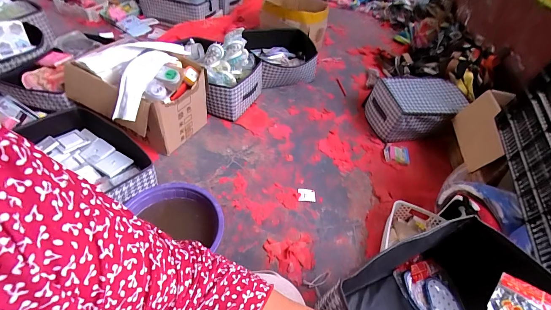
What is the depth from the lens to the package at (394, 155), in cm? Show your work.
Opposite edges: (383, 151), (409, 156)
Real size across the line of sight: about 11.7 cm
Size in the image = sqrt((409 - 383)^2 + (156 - 151)^2) = 26 px
Focal length: about 280 px
Depth = focal length * real size / size in the image = 280 * 11.7 / 26 = 126.0 cm
